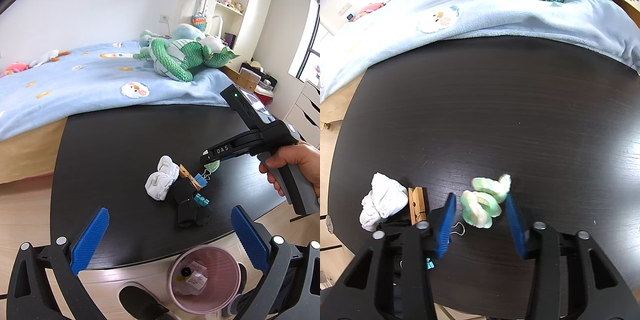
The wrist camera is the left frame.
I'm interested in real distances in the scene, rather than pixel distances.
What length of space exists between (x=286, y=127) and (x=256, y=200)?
193 mm

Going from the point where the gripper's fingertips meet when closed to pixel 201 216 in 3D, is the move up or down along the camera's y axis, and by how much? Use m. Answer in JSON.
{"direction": "down", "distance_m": 0.041}

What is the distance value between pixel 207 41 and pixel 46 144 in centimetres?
71.2

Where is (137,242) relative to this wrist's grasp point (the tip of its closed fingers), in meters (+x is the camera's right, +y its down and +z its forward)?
(-0.042, 0.078, 0.065)

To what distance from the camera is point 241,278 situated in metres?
0.387

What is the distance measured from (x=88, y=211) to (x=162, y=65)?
0.465 metres

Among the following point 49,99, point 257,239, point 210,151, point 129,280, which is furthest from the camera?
point 129,280

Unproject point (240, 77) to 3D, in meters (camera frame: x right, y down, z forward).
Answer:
(0.307, -0.329, 0.465)

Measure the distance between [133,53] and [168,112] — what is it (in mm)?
786

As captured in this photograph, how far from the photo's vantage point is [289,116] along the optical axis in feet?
2.450

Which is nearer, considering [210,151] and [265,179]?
[210,151]

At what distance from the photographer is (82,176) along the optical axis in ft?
0.829

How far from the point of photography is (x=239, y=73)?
0.464 metres

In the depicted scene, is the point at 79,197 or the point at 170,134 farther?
the point at 170,134

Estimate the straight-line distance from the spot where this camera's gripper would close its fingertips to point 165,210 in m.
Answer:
0.111

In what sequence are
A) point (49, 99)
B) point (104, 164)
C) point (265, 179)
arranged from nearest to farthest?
point (104, 164), point (265, 179), point (49, 99)

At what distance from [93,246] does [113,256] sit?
12.8 cm

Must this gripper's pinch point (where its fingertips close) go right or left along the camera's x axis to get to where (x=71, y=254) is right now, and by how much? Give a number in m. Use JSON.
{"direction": "left", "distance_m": 0.056}

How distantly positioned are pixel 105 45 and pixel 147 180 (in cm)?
134.0

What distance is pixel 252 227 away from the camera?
0.073 metres

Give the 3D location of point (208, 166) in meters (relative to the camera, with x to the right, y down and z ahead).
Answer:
(0.096, 0.012, 0.286)

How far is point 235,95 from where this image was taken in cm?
18.3

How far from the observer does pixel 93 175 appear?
10.15 inches

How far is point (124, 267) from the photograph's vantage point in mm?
175

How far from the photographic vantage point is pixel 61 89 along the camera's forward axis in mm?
392

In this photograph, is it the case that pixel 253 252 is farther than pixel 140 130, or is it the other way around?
pixel 140 130

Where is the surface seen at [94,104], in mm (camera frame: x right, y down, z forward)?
(-183, -156, 377)
